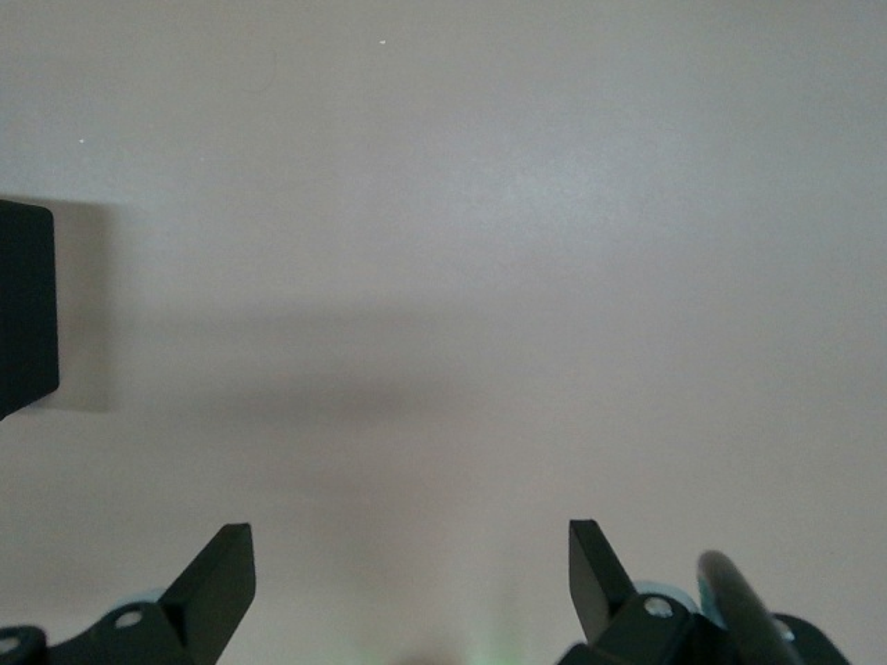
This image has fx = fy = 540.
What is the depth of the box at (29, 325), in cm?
58.6
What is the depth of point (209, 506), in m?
0.676
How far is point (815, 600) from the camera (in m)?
0.681
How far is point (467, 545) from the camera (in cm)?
67.8
